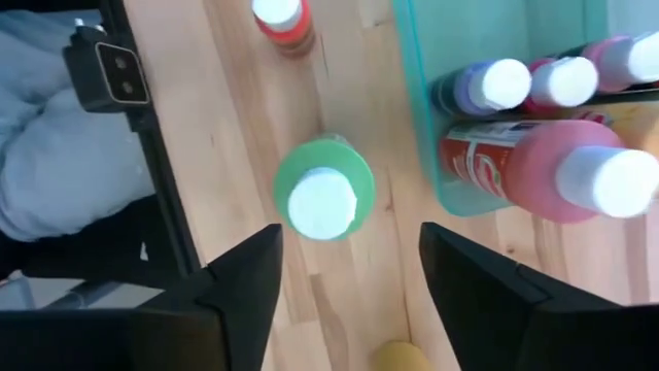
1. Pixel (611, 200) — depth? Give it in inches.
Pixel (611, 200) sits about 5.1 inches away.
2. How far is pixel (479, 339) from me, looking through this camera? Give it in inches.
Looks like 3.0 inches.
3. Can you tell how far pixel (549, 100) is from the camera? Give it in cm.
It's 18.7 centimetres away.
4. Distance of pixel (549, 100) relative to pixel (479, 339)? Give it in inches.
I get 6.5 inches.
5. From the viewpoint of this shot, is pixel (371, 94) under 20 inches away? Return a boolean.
true
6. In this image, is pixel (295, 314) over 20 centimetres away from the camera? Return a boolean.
true
